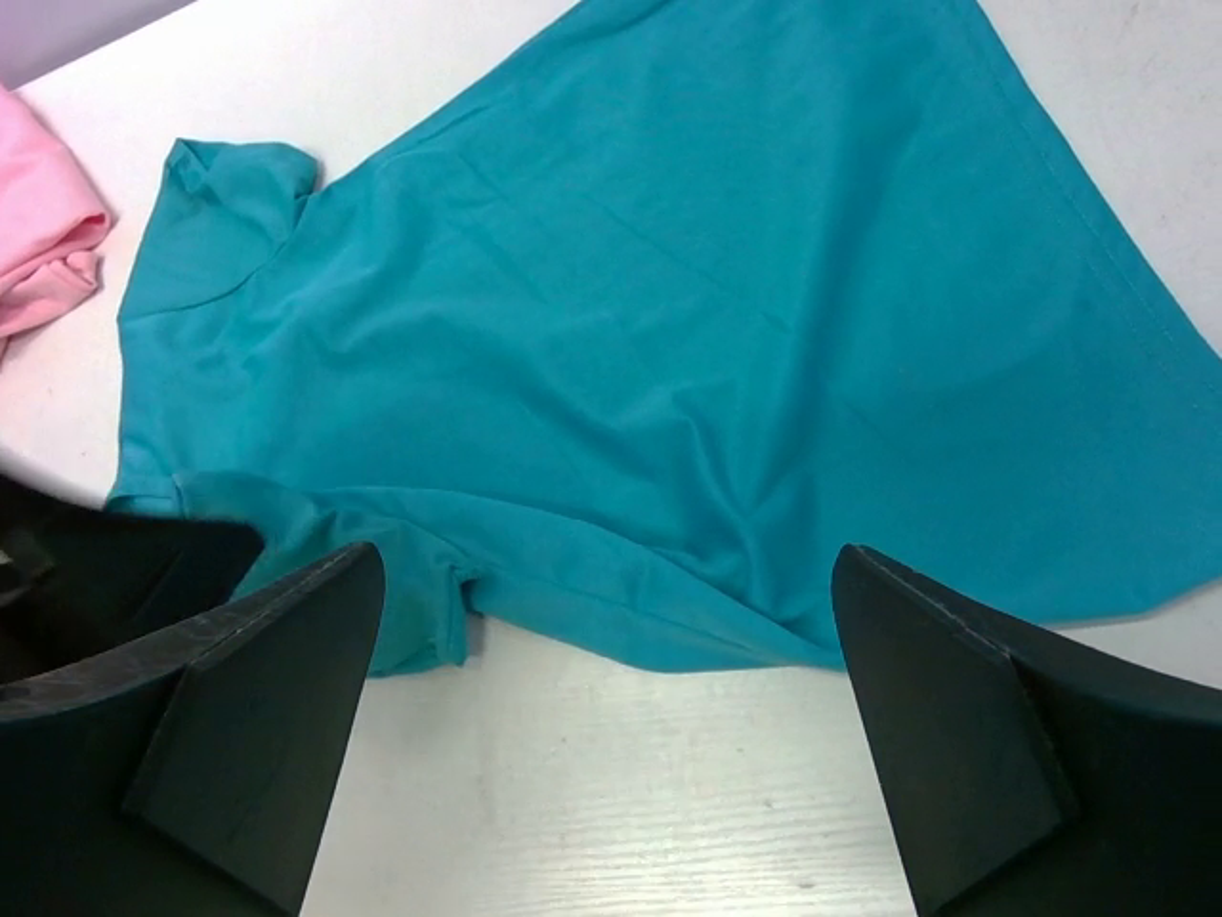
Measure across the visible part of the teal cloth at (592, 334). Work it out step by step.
Physical size: about 60.9 cm
Opposite edges: (123, 338), (1195, 331)
Size in the image = sqrt((1195 - 123)^2 + (338 - 331)^2) = 1072 px
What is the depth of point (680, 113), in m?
0.406
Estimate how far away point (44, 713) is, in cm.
6.7
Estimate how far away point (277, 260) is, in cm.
48.3
